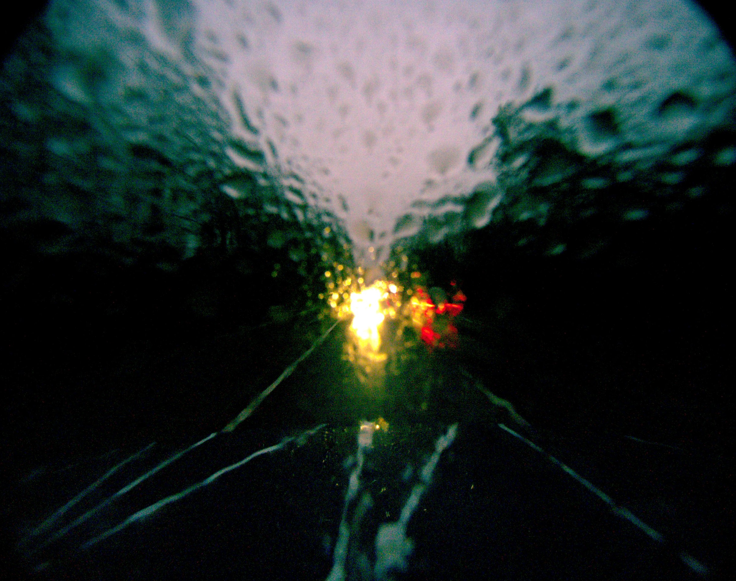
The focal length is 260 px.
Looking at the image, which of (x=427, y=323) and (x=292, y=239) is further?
(x=292, y=239)

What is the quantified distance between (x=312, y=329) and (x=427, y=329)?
5.24 m

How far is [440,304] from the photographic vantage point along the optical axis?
38.5 feet

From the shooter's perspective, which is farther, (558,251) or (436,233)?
(436,233)

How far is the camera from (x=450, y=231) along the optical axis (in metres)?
66.4

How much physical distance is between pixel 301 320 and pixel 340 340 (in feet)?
24.4

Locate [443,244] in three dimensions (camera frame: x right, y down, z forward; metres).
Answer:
(16.17, -10.52, 56.32)

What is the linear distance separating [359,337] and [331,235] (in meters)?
59.7

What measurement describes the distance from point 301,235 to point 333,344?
3425 cm

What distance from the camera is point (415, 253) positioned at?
228 ft

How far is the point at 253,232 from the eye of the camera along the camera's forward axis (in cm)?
2217

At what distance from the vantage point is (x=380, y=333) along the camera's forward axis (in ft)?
33.3

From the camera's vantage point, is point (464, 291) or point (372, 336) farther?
point (464, 291)

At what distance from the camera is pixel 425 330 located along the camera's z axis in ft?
36.1

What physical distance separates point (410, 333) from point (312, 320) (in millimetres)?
7586

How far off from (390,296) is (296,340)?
34435mm

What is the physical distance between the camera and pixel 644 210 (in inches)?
604

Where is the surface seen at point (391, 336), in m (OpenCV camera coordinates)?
(0.82, 1.59, 9.60)

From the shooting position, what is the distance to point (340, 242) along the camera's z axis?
56.6 metres

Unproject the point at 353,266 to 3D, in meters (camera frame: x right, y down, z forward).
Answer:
(-4.49, -7.69, 74.42)

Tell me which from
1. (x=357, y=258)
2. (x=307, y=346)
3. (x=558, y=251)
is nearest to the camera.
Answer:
(x=307, y=346)

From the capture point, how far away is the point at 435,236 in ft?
198

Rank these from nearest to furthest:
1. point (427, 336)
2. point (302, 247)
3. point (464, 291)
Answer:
point (427, 336)
point (464, 291)
point (302, 247)
